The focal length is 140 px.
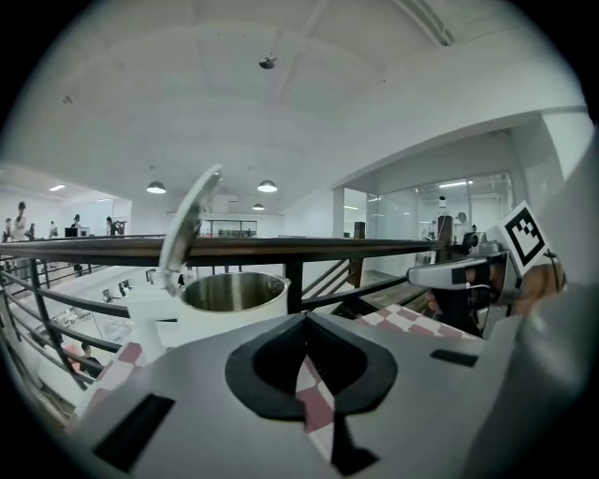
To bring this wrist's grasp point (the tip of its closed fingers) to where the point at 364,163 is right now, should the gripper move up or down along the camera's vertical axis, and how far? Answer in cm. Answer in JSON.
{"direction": "up", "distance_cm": 136.2}

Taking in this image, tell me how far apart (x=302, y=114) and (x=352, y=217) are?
293.1 cm

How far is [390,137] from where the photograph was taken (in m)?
1.49

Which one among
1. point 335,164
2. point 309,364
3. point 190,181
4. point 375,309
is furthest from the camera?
point 190,181

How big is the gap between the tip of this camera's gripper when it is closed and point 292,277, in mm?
338

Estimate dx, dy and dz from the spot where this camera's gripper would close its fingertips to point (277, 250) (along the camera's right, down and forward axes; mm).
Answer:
(-77, -31, 292)

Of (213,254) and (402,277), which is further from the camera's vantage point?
(402,277)

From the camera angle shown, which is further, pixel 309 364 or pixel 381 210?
pixel 381 210

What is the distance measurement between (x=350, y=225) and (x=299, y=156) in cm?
249.9

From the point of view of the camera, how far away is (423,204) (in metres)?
2.76

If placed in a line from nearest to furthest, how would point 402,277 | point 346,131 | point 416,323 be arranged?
point 416,323, point 402,277, point 346,131

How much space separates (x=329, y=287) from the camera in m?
2.30

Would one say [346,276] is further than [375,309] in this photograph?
Yes

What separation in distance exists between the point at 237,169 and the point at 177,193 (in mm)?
2888

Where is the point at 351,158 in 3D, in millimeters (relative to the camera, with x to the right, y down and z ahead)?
(914, -1547, 2291)

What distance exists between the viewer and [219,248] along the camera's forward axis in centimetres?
34.1

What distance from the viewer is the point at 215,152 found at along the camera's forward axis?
124.69 inches

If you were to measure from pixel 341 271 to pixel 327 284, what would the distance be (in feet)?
1.12

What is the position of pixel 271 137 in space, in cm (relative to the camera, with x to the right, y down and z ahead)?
(-72.7, -256.7, 295.4)

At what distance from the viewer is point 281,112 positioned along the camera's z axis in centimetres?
227.5

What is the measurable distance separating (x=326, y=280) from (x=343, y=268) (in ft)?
1.23

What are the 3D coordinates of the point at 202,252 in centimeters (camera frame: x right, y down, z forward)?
(-25.8, 2.5, 32.4)

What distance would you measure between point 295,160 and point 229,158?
1.94m

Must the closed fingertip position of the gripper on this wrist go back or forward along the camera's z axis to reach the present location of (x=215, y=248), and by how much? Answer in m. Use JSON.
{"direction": "forward", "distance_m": 0.227}

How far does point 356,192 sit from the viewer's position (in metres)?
3.80

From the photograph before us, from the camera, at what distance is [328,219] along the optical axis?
355.3cm

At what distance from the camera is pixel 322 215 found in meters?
3.75
